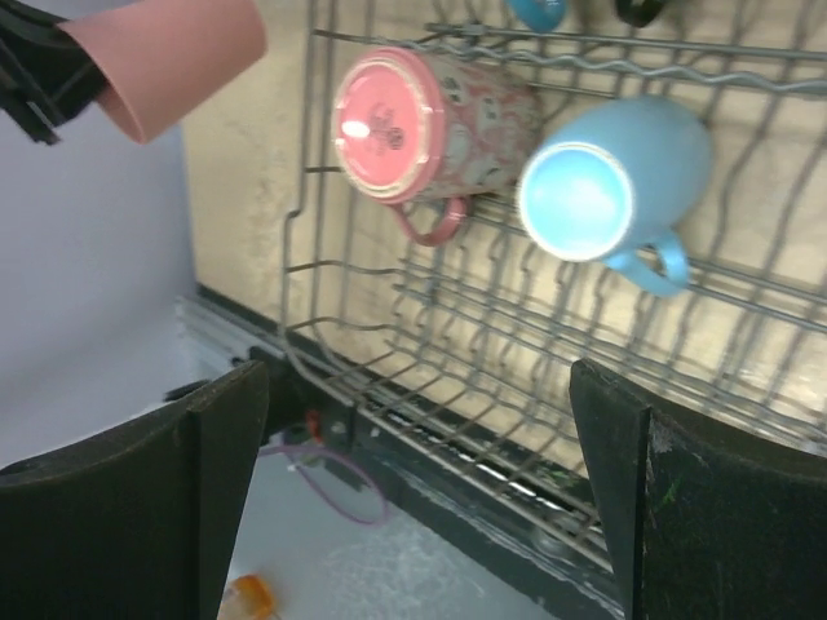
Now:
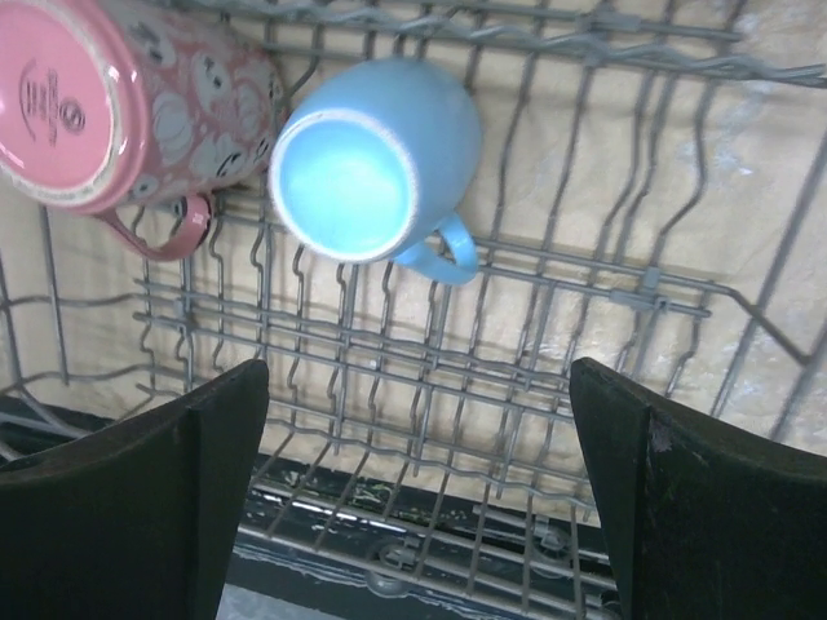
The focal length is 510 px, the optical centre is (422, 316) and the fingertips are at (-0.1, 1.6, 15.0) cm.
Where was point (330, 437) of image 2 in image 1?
[525, 415]
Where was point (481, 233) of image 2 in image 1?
[698, 255]
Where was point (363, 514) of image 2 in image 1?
[540, 490]
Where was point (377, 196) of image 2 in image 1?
[599, 212]
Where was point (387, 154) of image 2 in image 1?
[612, 178]
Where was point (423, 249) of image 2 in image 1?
[632, 259]
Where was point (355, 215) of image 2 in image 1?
[578, 224]
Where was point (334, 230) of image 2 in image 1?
[559, 235]
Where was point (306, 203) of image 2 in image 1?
[542, 212]
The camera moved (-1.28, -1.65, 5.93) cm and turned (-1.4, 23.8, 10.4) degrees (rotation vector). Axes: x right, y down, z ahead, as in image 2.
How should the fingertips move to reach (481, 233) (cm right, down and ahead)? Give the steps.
Match in image 1: (698, 255)
Lens distortion: small, but the point shifts too little to triangulate reliably
Depth ≈ 29.3 cm
Right of the camera = (x - centre x) · depth / focal length = (481 - 422) · 29.3 / 510 = 3.4 cm
Down from the camera = (y - centre y) · depth / focal length = (233 - 316) · 29.3 / 510 = -4.8 cm
Offset = (right, down, depth) - fingertips = (3.4, -4.8, 29.3) - (-0.1, 1.6, 15.0) = (3.5, -6.4, 14.3) cm
Between the fingers? no
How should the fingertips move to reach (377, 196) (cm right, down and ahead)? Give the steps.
Match in image 1: (599, 212)
Lens distortion: small, but the point shifts too little to triangulate reliably
Depth ≈ 18.4 cm
Right of the camera = (x - centre x) · depth / focal length = (377 - 422) · 18.4 / 510 = -1.6 cm
Down from the camera = (y - centre y) · depth / focal length = (196 - 316) · 18.4 / 510 = -4.3 cm
Offset = (right, down, depth) - fingertips = (-1.6, -4.3, 18.4) - (-0.1, 1.6, 15.0) = (-1.5, -5.9, 3.4) cm
Between the fingers? no
